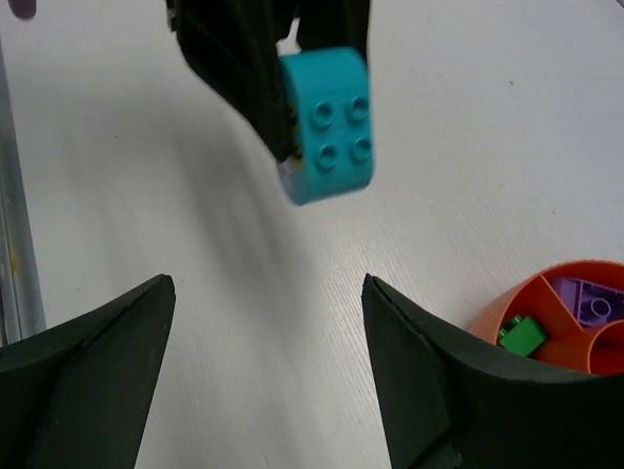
Q1. To stop the purple lego at 596,305 from being pushed sideways into the teal lego at 325,80, which side of the purple lego at 596,305 should a stopper go on, right or left, as the camera sees it?
A1. Left.

Q2. Suppose the teal lego at 325,80 and the purple lego at 596,305 traded spots. Would the teal lego at 325,80 then be farther from the camera than the purple lego at 596,305?
A2. Yes.

Q3. Which of the two gets the smaller horizontal pixel coordinate, the purple lego at 596,305 or the teal lego at 325,80?
A3. The teal lego.

Q4. In top-left-origin pixel coordinates, is the y of the purple lego at 596,305 minus the y of the teal lego at 325,80 positive or negative?
A4. Positive.

